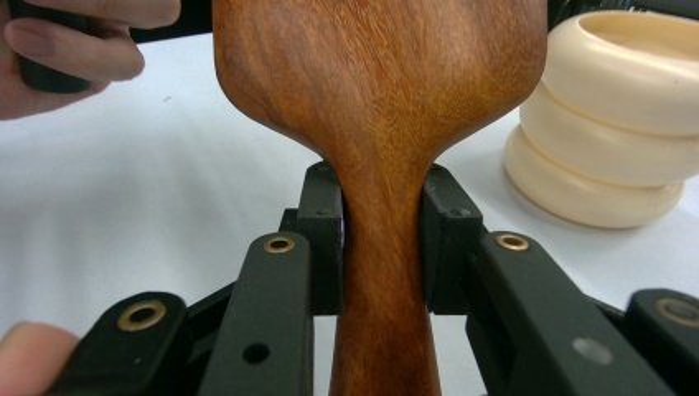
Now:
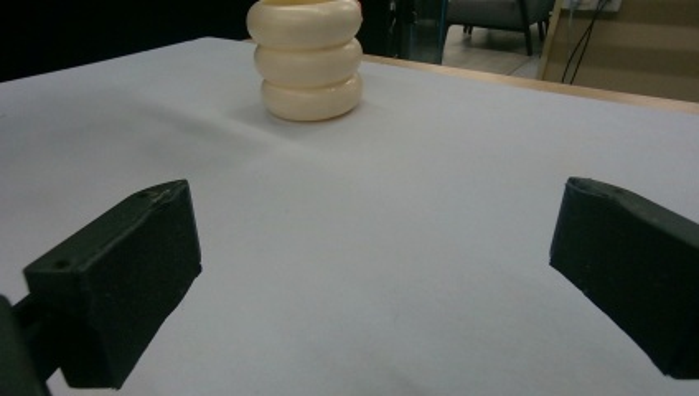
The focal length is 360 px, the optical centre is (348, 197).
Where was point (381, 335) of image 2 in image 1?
out of view
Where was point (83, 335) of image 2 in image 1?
on the gripper
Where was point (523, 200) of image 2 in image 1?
out of view
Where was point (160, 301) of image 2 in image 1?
on the gripper
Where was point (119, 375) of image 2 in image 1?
on the gripper
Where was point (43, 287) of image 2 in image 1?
on the gripper
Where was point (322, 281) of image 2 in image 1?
out of view
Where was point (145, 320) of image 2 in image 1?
on the gripper
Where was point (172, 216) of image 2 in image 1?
on the gripper
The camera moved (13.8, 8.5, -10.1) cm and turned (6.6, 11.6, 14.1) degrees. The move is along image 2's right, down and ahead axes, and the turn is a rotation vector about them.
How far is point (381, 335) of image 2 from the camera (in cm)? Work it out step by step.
Match in image 1: out of view, so can't triangulate
Depth by eye ≈ 15.5 cm
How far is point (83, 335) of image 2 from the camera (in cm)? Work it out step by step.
Match in image 1: it moves with the camera, so can't triangulate
Depth by eye ≈ 5.7 cm
